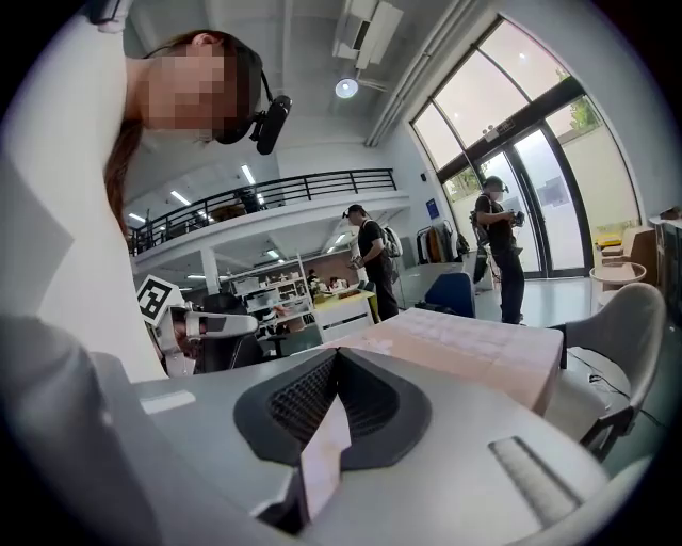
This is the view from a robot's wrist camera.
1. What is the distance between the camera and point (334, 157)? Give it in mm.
4153 mm
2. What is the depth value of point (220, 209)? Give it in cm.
340.1 cm
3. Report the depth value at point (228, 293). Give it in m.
1.330 m
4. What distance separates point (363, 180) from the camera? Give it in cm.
420.4 cm
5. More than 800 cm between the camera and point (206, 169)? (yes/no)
no
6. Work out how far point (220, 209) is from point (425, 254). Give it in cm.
517.9 cm
